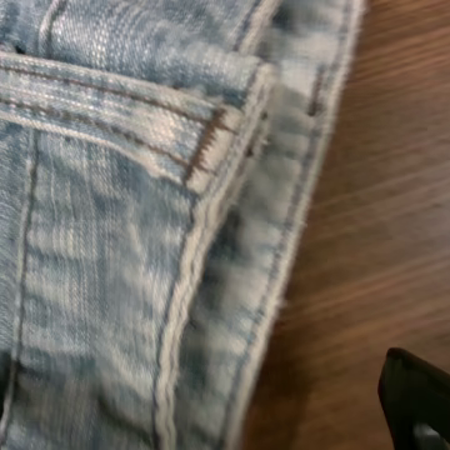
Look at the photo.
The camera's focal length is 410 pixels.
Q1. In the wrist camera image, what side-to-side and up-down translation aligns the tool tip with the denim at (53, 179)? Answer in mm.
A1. left 35 millimeters and up 36 millimeters

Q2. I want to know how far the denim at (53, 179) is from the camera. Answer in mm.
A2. 107 millimeters

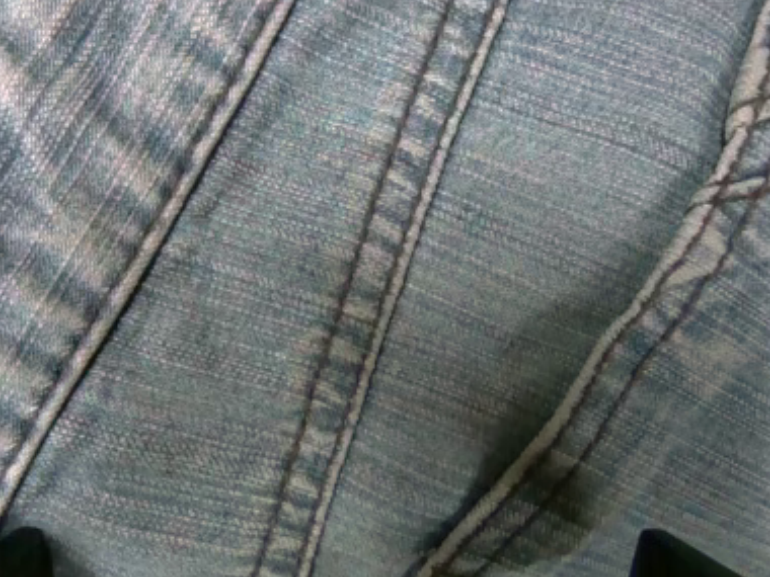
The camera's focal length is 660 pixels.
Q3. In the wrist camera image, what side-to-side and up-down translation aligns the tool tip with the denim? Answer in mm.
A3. right 1 millimeter and up 26 millimeters

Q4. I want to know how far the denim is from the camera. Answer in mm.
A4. 125 millimeters

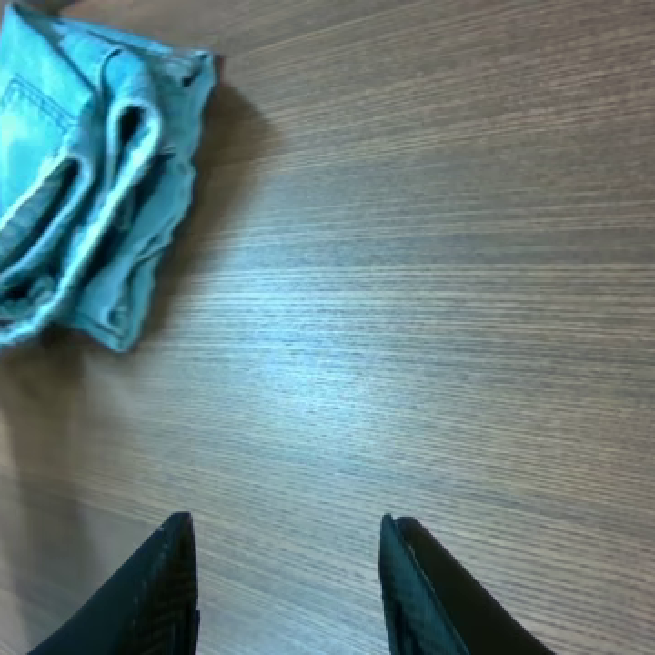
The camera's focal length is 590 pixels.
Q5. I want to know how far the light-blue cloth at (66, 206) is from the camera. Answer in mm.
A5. 340 millimeters

